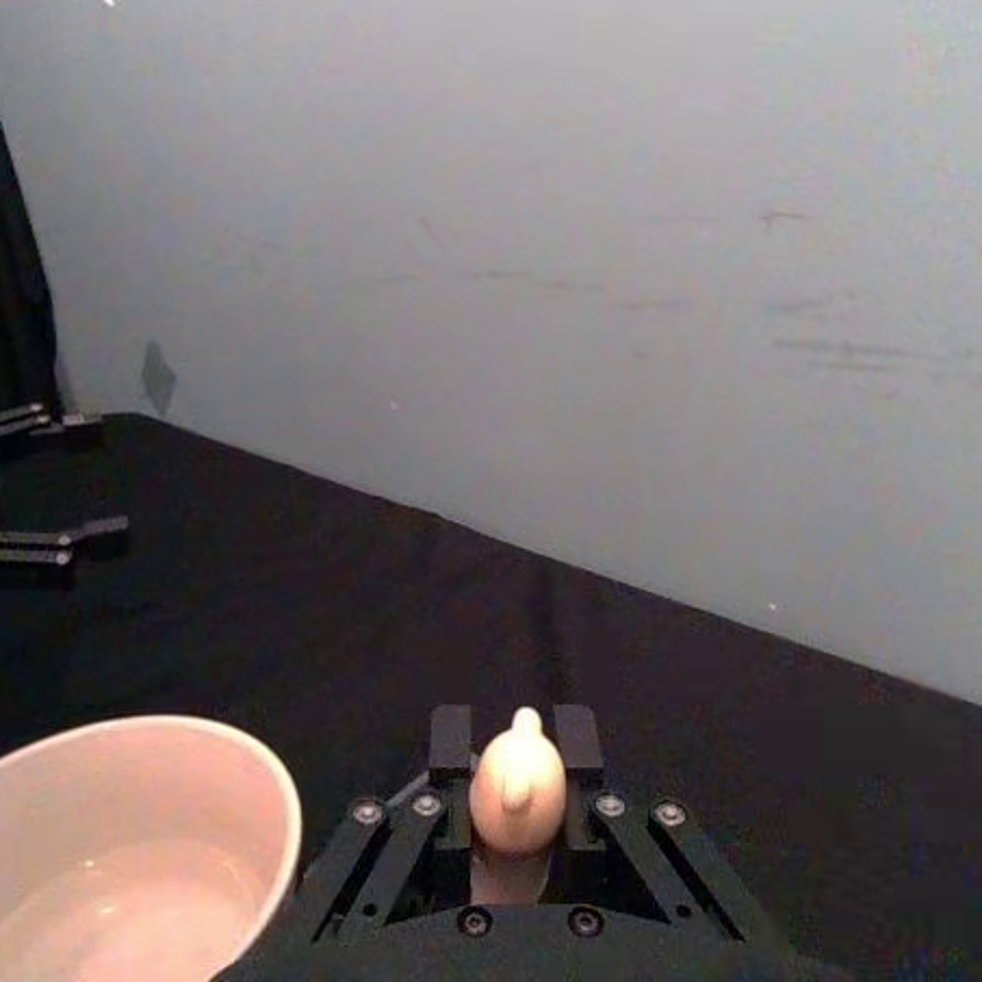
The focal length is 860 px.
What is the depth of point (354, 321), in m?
0.617
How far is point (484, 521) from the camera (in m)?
0.594
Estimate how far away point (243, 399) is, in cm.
74.9
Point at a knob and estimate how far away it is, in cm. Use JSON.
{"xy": [519, 783], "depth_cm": 13.6}
